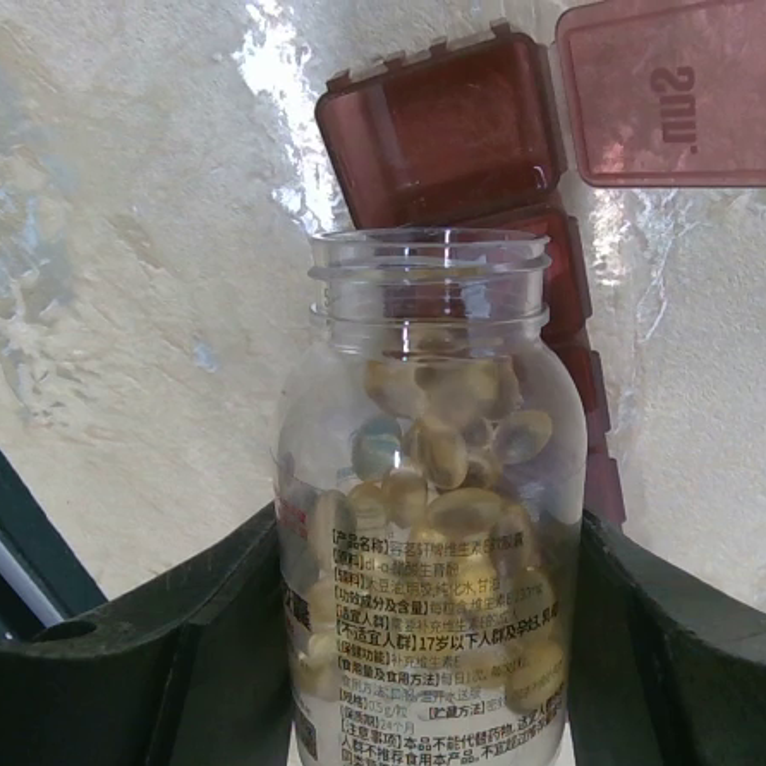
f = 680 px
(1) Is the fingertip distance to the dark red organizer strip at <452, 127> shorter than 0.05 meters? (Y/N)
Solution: N
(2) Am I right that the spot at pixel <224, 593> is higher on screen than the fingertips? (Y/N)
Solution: N
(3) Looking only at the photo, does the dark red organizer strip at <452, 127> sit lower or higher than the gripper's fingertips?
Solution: higher
